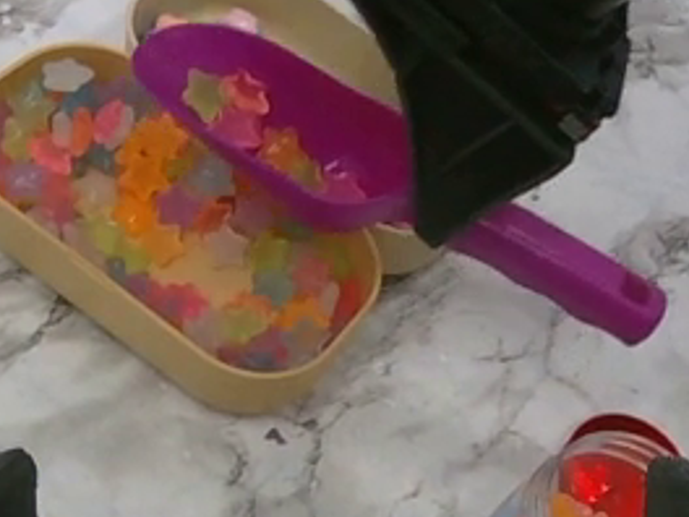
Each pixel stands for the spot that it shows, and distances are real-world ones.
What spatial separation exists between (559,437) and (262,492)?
0.147 metres

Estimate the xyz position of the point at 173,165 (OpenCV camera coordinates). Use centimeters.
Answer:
(-7.7, -4.1, 47.5)

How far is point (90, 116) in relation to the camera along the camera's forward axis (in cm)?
47.1

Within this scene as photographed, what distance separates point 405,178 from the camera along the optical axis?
39.9 centimetres

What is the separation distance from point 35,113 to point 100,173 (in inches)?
1.48

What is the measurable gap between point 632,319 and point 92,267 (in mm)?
214

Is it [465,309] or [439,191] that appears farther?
[465,309]

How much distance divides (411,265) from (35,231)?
17.3 cm

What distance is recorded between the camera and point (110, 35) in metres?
0.543

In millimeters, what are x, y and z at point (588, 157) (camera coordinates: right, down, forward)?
(139, -56, 584)

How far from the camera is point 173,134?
474mm

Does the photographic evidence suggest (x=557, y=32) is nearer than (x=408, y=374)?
Yes

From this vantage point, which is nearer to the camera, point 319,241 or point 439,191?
point 439,191

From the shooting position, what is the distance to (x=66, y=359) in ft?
1.428

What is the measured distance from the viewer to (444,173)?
37.0 centimetres

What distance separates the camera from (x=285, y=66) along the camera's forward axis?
394mm

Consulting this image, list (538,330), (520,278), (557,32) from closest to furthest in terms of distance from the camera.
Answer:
(557,32)
(520,278)
(538,330)

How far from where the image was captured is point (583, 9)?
0.318 metres

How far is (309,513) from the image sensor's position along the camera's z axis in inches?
16.69

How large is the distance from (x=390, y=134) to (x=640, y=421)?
0.628ft

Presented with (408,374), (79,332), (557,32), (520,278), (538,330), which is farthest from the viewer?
(538,330)

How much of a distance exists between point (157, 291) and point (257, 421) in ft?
0.232

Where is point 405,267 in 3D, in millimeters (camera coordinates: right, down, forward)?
(30, 5, 491)
